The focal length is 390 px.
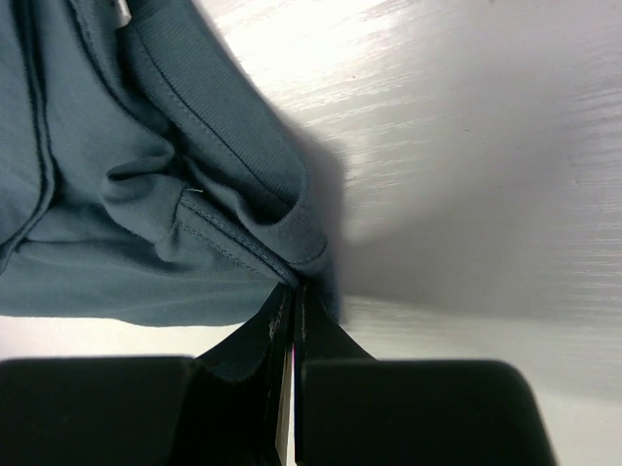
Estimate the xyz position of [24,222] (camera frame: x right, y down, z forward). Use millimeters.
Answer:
(-127, -5, 171)

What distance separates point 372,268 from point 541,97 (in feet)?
0.23

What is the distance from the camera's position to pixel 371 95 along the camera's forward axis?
102 mm

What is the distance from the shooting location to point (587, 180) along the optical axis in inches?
3.64

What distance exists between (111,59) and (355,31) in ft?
0.25

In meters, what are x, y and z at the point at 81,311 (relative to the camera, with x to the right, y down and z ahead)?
(-0.122, 0.042, 0.204)

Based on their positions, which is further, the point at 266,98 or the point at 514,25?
the point at 266,98

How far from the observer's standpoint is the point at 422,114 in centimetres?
9.9

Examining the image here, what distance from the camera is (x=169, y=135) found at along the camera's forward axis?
13.2 centimetres

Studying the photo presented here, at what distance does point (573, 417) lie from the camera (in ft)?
0.45

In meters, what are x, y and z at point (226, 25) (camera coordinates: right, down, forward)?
(-0.023, -0.057, 0.106)

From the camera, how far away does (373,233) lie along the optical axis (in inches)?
4.97

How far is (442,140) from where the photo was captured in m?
0.10

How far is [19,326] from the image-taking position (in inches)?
12.58

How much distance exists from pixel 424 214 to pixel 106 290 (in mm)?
151

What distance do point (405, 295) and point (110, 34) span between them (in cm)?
12.4

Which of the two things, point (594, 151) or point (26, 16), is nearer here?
point (594, 151)

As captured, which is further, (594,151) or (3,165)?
(3,165)

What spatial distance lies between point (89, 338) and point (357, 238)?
237 mm

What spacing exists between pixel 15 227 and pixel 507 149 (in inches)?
7.85

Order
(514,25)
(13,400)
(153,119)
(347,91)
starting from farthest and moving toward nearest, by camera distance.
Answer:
(153,119) > (347,91) > (514,25) > (13,400)

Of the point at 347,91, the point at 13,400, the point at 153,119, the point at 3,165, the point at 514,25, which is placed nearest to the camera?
the point at 13,400

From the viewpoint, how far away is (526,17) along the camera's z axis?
0.08 meters
